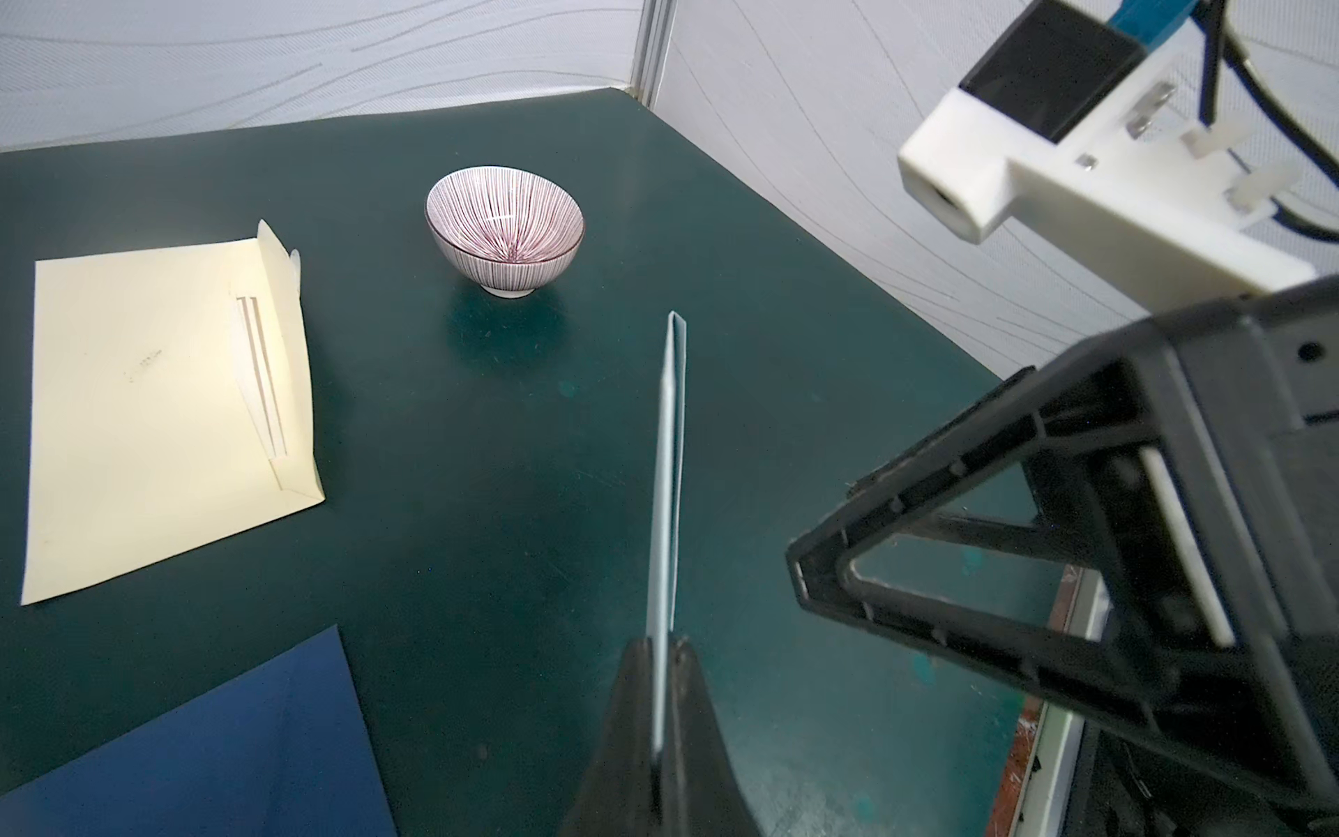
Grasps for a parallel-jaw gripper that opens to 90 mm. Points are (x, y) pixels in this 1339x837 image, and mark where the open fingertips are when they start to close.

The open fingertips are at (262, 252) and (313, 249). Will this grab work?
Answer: No

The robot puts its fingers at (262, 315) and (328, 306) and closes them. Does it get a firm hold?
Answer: Yes

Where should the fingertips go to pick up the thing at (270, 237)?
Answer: [[264, 342], [338, 328]]

